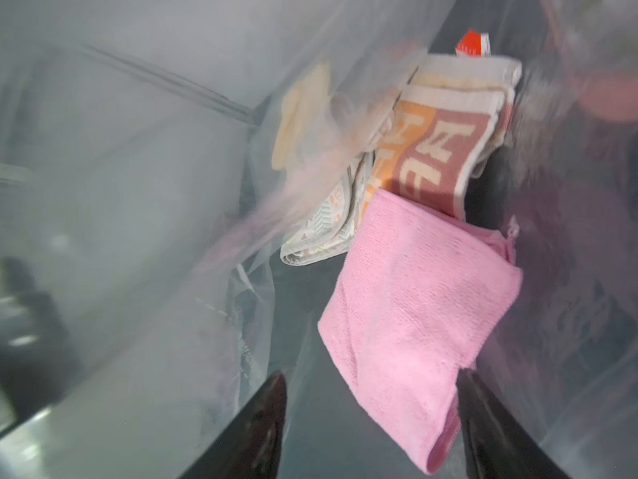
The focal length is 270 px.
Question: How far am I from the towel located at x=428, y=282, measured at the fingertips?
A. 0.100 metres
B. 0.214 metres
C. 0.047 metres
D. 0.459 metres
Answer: A. 0.100 metres

